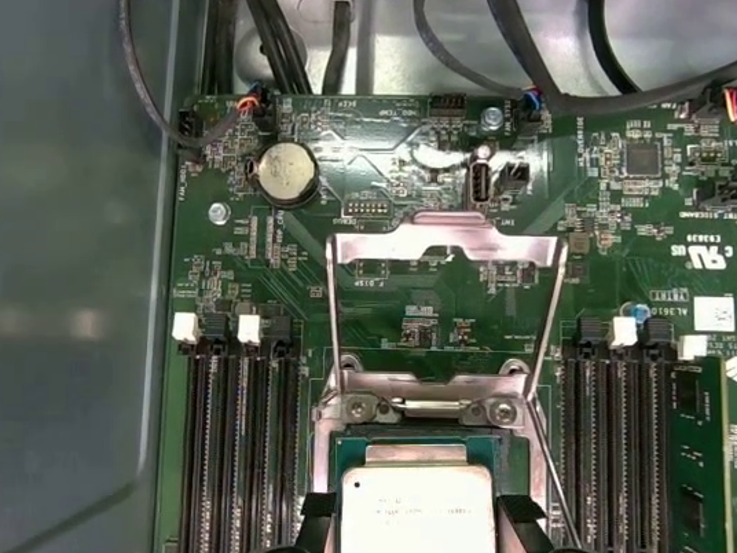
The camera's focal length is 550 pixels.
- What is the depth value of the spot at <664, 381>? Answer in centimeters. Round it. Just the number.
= 17
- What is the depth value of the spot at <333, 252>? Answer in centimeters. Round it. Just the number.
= 14
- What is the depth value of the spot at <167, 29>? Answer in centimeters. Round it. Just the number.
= 19
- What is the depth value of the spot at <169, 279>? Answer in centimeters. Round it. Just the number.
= 19
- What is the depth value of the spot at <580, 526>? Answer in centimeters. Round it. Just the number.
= 17
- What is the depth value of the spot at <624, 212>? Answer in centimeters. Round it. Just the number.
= 18
